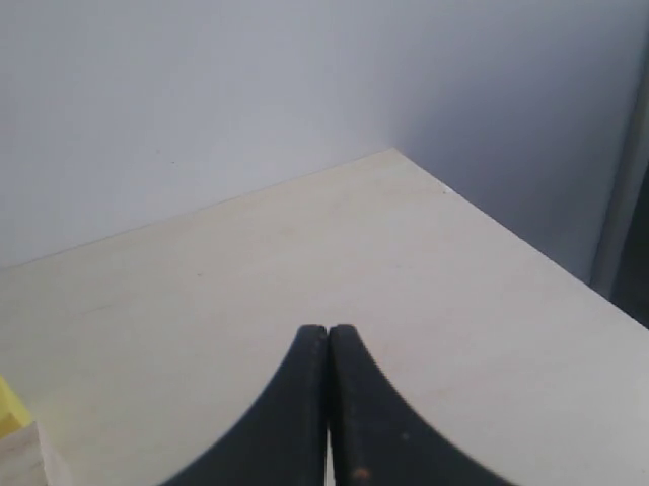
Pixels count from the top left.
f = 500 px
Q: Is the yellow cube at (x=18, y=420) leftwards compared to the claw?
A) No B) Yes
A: B)
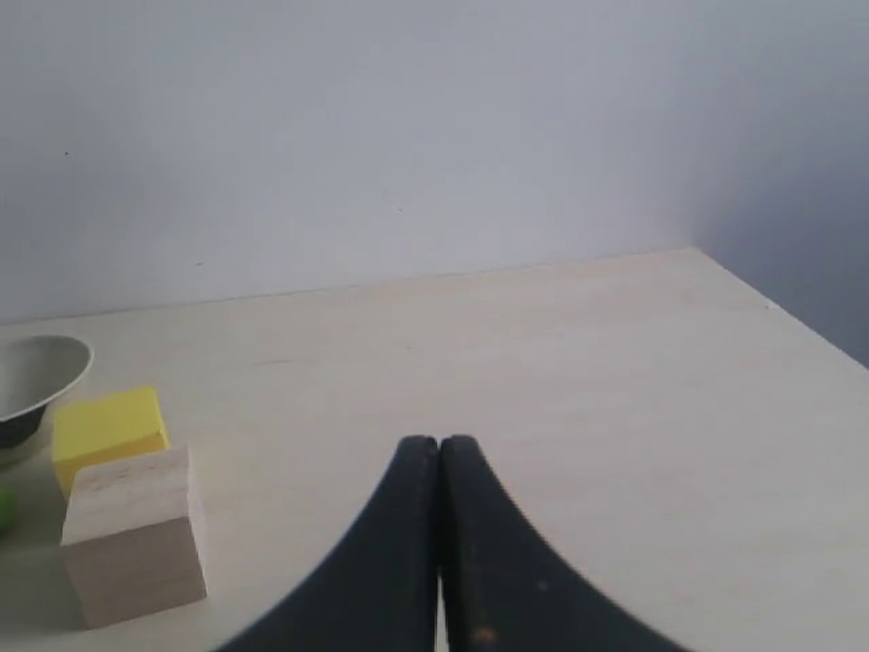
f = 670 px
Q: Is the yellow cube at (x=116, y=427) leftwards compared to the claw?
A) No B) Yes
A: B)
